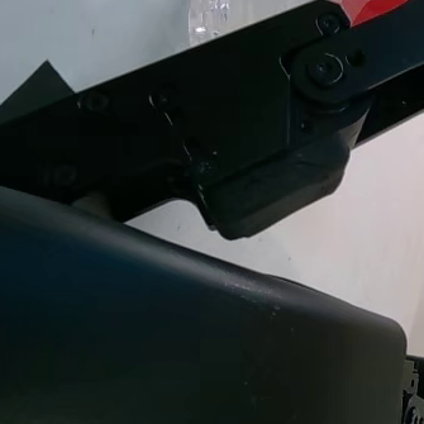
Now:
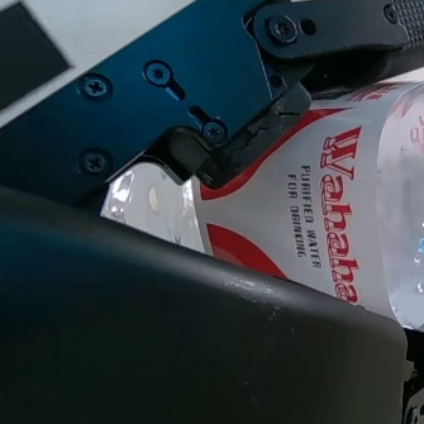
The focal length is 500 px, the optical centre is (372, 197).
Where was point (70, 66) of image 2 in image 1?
hidden
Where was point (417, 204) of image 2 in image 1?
out of view
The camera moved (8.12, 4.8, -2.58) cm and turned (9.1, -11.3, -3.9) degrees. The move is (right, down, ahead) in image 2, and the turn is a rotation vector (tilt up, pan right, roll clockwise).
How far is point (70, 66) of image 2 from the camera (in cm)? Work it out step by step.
Match in image 1: hidden, so can't triangulate
Estimated depth ≈ 20.7 cm
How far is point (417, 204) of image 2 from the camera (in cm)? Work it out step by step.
Match in image 1: out of view, so can't triangulate
Estimated depth ≈ 9.3 cm
